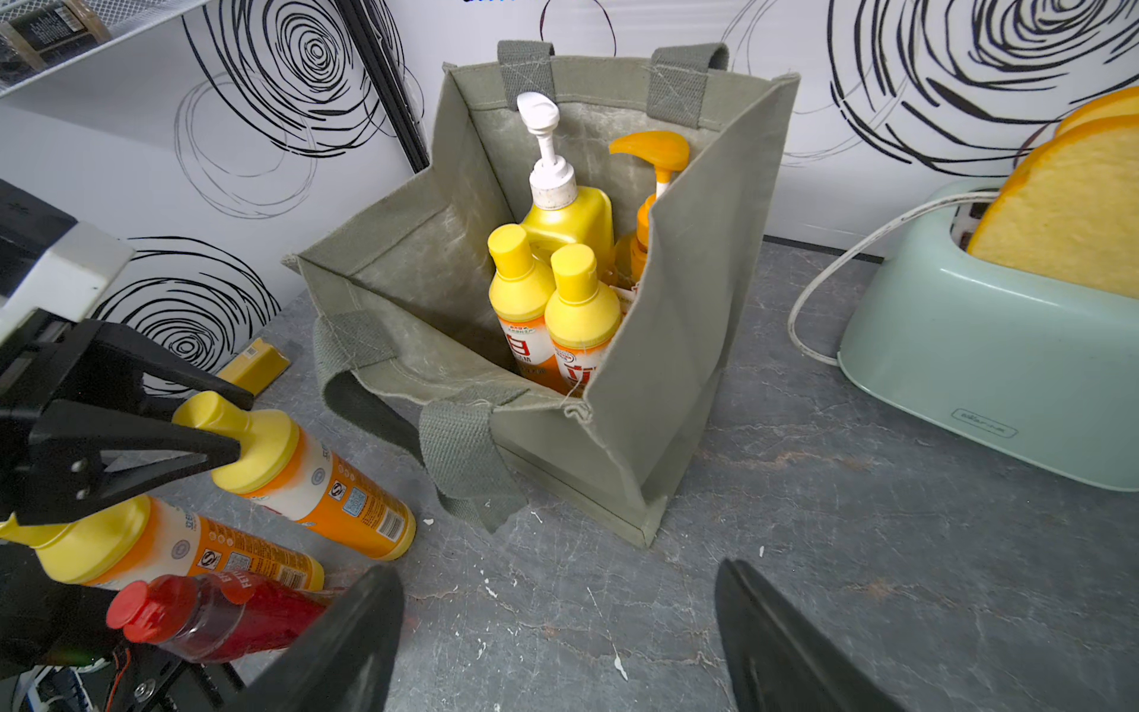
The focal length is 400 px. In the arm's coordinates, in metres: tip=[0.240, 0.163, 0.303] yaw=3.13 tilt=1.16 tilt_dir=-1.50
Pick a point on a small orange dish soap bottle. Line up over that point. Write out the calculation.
Small orange dish soap bottle: at (321, 487)
Spot straight below the gripper: (625, 671)
Error right in the picture ≈ -0.204 m
Error up in the picture ≈ 0.093 m
Picture right, in the arm's axes = (cos(yaw), sin(yaw)) = (cos(3.13), sin(3.13)) = (-1.000, 0.012)
Picture up, in the arm's axes = (-sin(yaw), cos(yaw)) = (-0.012, -1.000)
Move = error right × picture right + error up × picture up = -0.204 × (-1.000, 0.012) + 0.093 × (-0.012, -1.000) = (0.203, -0.095) m
Target = tip + move = (0.240, 0.163) + (0.203, -0.095) = (0.443, 0.068) m
Length of the move = √(0.203² + (-0.095)²) = 0.224 m
Already lined up (within 0.02 m)? 0.224 ≥ 0.02, so no
